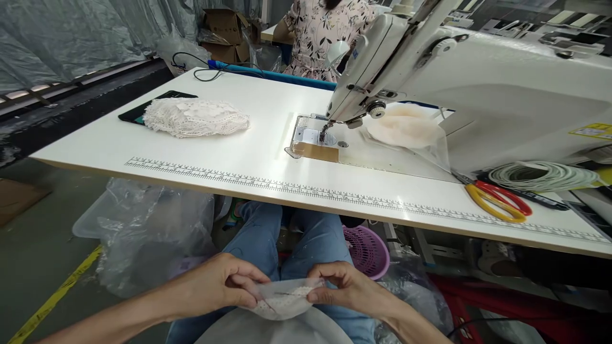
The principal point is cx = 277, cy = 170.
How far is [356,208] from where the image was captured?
0.237 meters

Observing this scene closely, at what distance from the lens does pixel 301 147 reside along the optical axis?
31.2 cm

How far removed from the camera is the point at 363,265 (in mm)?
789

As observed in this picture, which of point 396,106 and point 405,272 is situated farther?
point 405,272

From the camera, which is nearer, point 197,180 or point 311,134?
point 197,180

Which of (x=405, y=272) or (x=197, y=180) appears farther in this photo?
(x=405, y=272)

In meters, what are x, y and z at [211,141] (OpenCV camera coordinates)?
(-0.128, -0.075, 0.290)

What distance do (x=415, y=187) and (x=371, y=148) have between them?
13.2 centimetres

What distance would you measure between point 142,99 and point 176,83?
12.3cm

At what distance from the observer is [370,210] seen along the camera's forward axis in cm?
23.7

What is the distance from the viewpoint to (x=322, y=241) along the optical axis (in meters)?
0.396

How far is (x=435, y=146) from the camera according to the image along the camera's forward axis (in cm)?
33.7

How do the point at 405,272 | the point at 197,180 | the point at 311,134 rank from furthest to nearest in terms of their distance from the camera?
the point at 405,272 → the point at 311,134 → the point at 197,180

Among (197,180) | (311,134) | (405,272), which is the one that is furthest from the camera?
(405,272)

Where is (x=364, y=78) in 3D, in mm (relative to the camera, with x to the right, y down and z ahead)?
(109, -153, 188)

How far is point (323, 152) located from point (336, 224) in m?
0.280

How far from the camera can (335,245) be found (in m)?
0.379

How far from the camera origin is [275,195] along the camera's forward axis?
0.774ft

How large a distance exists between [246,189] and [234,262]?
0.124 metres

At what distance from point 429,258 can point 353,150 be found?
3.956 ft

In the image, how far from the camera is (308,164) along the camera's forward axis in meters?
0.282

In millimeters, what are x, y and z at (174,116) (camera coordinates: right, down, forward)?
(-177, -123, 258)

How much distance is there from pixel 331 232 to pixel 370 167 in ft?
0.834
